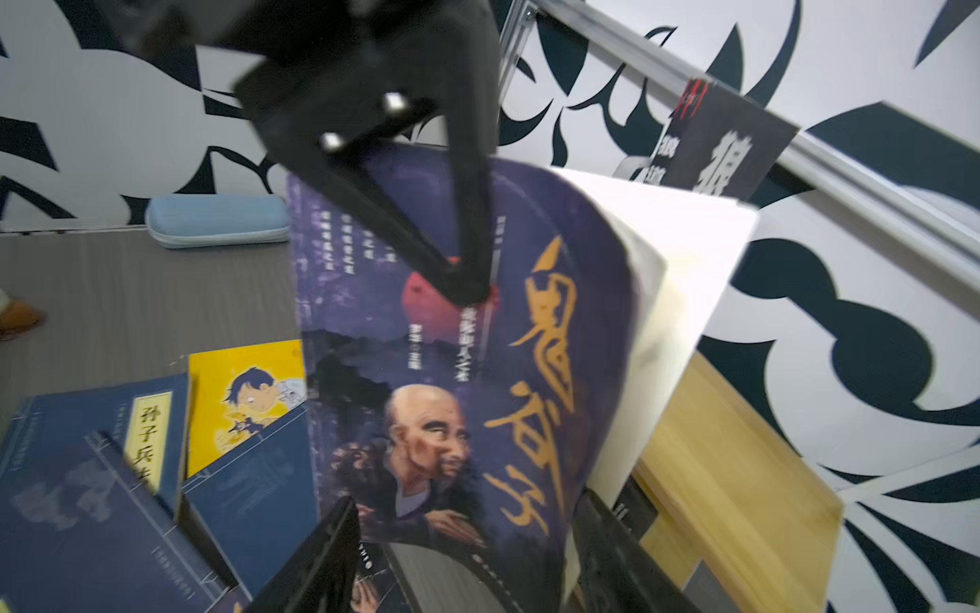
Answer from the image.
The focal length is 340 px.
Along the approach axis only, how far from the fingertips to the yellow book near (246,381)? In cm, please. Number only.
26
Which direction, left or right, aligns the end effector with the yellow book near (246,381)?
left
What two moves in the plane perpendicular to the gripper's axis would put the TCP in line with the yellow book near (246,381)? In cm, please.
left: 25 and down: 16
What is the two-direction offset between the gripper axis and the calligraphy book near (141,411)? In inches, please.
left: 12 and down: 6
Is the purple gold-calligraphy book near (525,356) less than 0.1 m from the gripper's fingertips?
yes
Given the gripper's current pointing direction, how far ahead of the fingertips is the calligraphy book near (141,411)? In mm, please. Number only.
200
